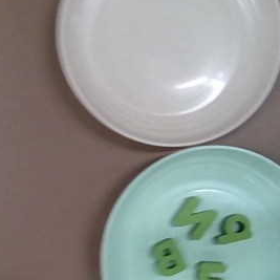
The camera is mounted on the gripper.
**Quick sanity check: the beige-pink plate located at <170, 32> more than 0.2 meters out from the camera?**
yes

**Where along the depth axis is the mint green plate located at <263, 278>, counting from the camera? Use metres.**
0.38 meters

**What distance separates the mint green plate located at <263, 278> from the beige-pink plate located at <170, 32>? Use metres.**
0.24 meters

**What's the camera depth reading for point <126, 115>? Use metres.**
0.36 meters

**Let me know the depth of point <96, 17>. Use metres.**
0.37 meters

